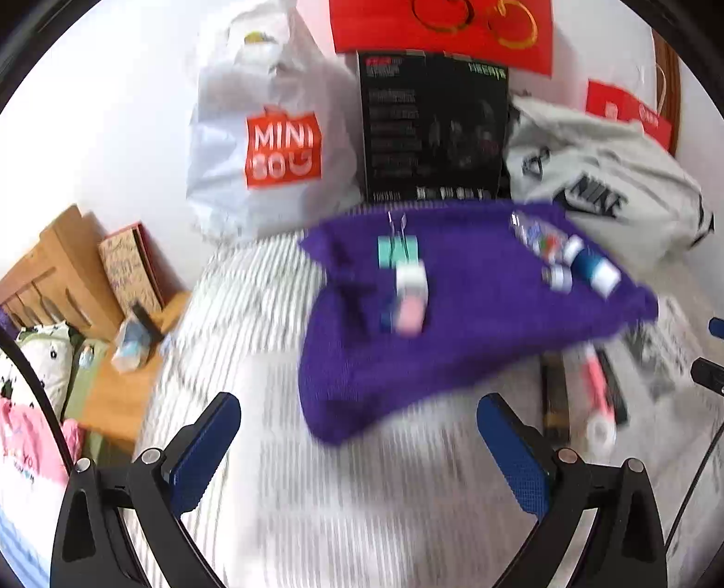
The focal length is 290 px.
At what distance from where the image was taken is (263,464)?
6.24 inches

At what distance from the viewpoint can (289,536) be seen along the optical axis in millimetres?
121

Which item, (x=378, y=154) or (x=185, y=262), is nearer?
(x=378, y=154)

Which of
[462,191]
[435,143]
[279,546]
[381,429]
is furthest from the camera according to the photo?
[462,191]

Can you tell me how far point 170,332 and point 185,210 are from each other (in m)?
0.257

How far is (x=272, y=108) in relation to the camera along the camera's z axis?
234 millimetres

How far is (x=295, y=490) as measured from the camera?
0.477 ft

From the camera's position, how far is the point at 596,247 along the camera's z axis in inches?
10.42

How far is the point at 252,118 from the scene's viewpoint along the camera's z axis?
0.255m

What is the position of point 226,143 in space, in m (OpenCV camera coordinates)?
(-0.157, -0.180, 0.273)

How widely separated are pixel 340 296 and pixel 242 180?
19.5cm

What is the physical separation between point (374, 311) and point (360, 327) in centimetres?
2.6

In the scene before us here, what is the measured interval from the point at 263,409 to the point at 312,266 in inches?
6.81

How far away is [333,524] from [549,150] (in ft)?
1.698

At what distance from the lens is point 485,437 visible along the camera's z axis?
9.2 cm

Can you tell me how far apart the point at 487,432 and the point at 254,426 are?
0.159 metres

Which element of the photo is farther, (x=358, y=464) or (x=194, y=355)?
(x=194, y=355)

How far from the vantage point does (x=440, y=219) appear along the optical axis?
332 millimetres

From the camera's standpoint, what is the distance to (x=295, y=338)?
0.243 meters

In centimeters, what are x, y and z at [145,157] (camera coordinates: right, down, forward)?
(-42.6, -28.2, 39.7)

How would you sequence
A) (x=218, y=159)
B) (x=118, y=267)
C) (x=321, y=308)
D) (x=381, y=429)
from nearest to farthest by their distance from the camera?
(x=381, y=429) → (x=321, y=308) → (x=218, y=159) → (x=118, y=267)

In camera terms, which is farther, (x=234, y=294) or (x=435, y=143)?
(x=435, y=143)

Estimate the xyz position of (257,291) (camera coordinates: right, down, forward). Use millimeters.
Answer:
(-112, -4, 294)
